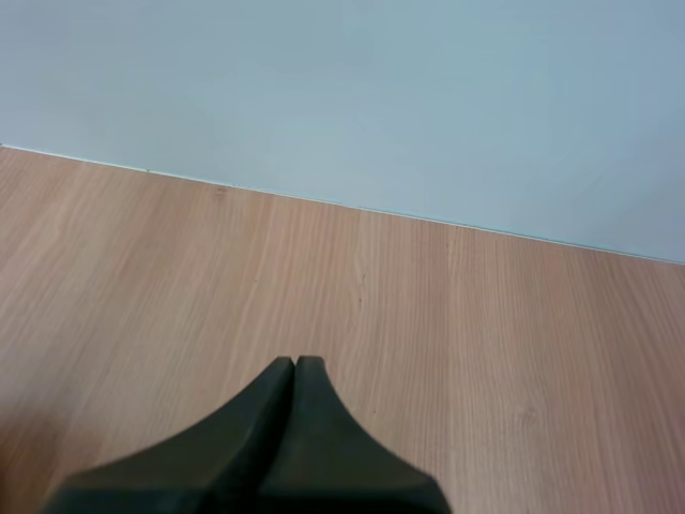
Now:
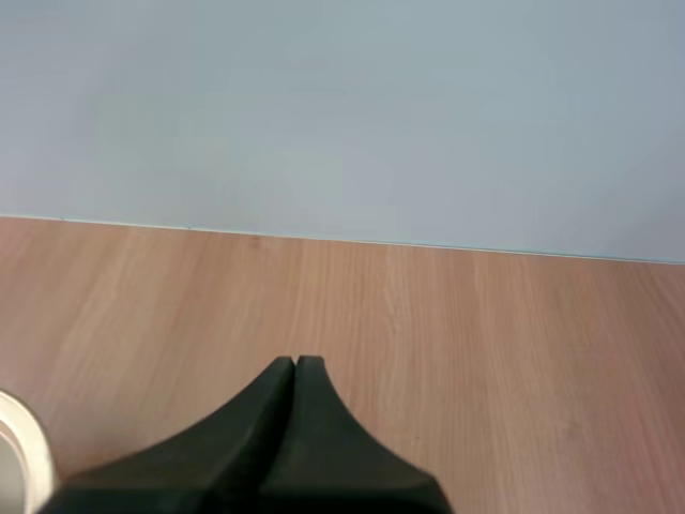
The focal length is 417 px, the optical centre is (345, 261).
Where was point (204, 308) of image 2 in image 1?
[158, 259]
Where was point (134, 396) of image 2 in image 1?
[71, 347]
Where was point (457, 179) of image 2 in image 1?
[443, 146]
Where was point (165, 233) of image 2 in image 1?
[120, 174]
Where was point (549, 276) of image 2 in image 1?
[523, 259]
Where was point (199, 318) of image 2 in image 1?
[151, 269]
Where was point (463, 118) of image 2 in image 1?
[458, 78]
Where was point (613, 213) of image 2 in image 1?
[595, 200]
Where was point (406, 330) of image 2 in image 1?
[372, 300]
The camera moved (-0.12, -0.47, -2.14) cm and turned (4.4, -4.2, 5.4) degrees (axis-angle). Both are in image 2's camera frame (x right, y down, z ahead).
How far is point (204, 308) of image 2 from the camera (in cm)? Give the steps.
In image 1: (158, 259)
Lens distortion: small
Corrected for the turn = (158, 259) rotated by (-4.4, 4.2, -5.4) degrees = (195, 306)
Disparity in x = 195 − 204 = -9 px, too small to triangulate
Depth ≈ 36.6 cm
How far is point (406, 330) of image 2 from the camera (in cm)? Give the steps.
In image 1: (372, 300)
Lens distortion: small
Corrected for the turn = (372, 300) rotated by (-4.4, 4.2, -5.4) degrees = (408, 329)
Disparity in x = 408 − 406 = 2 px, too small to triangulate
Depth ≈ 35.2 cm
